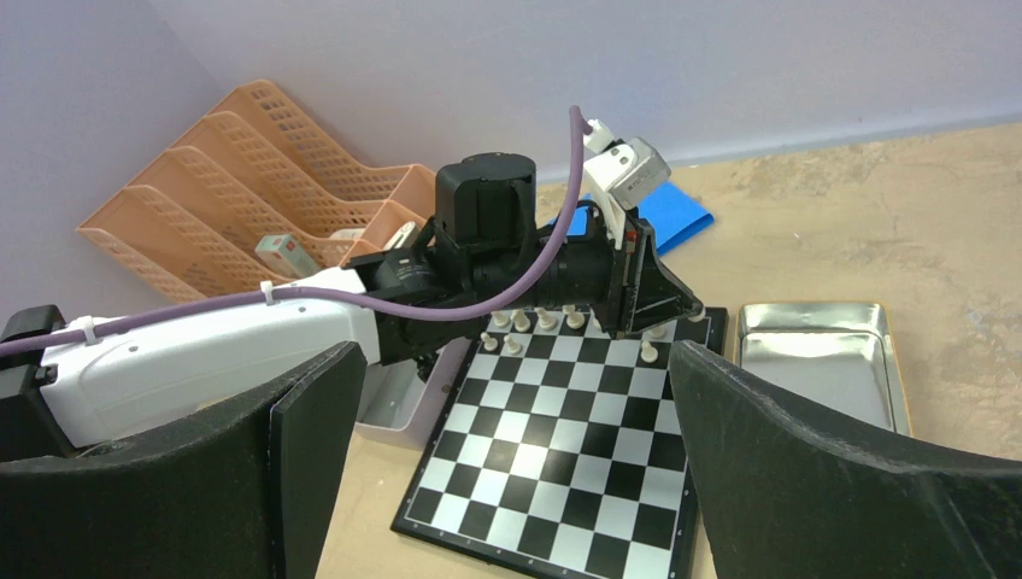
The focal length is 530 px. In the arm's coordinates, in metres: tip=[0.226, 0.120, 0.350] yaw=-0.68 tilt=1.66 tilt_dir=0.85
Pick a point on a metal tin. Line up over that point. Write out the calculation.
Metal tin: pixel (814, 346)
Spot straight below the gripper: below the picture
Gap right in the picture ≈ 0.147 m
Gap up in the picture ≈ 0.201 m
Picture right, in the arm's axes = (cos(yaw), sin(yaw)) = (cos(-0.68), sin(-0.68)) = (0.778, -0.629)
Picture up, in the arm's axes = (-sin(yaw), cos(yaw)) = (0.629, 0.778)
Move = gap right · picture right + gap up · picture up = 0.147 · (0.778, -0.629) + 0.201 · (0.629, 0.778) = (0.241, 0.064) m
Goal = tip + move = (0.226, 0.120) + (0.241, 0.064) = (0.467, 0.184) m
Length of the move = √(0.241² + 0.064²) = 0.249 m
Already lined up (within 0.02 m)? 0.249 ≥ 0.02, so no
